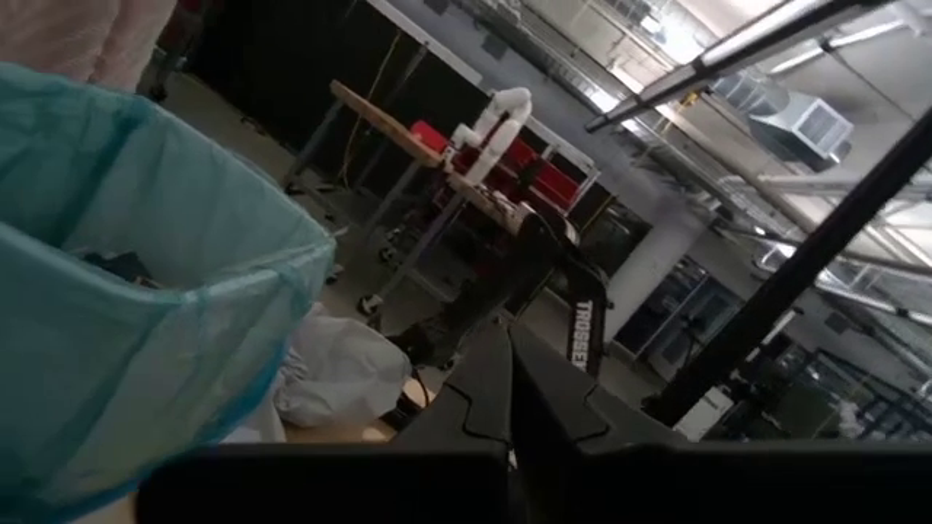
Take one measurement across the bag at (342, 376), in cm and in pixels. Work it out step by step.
Real span: about 13.2 cm
Edges: (325, 424), (362, 324)
Span in pixels = sqrt((362 - 325)^2 + (424 - 324)^2) = 107 px
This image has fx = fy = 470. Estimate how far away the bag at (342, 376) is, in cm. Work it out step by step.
Depth = focal length * real span / span in pixels = 470 * 13.2 / 107 = 58.0 cm
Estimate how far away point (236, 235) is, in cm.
36.4
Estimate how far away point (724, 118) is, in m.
4.389
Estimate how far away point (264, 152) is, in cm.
417.7
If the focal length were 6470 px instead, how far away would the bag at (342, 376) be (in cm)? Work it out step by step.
Depth = focal length * real span / span in pixels = 6470 * 13.2 / 107 = 798.2 cm
